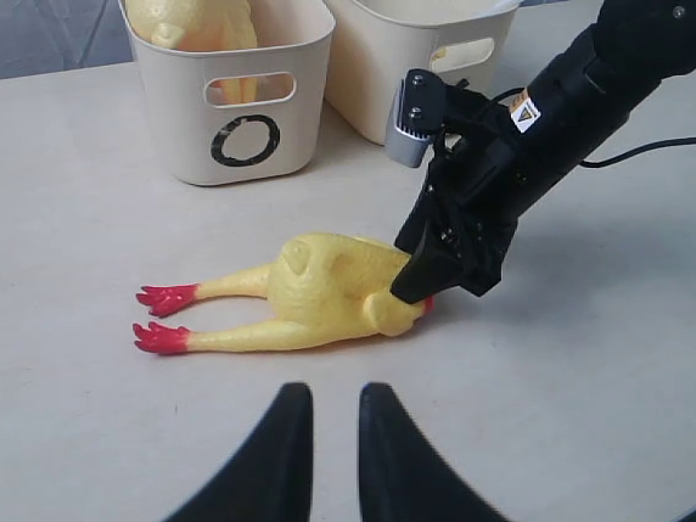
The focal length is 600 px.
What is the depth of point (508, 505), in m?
0.390
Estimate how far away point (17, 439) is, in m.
0.393
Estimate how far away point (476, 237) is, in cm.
39.4
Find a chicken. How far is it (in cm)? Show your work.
Position in the image: (326, 285)
Opposite edges: (275, 260), (287, 349)
Span in pixels = √((287 − 275)² + (349 − 260)²) = 90 px
Actual span ≈ 6.7 cm
Distance from the camera = focal length × actual span ÷ span in pixels = 600 × 6.7 ÷ 90 = 44.7 cm
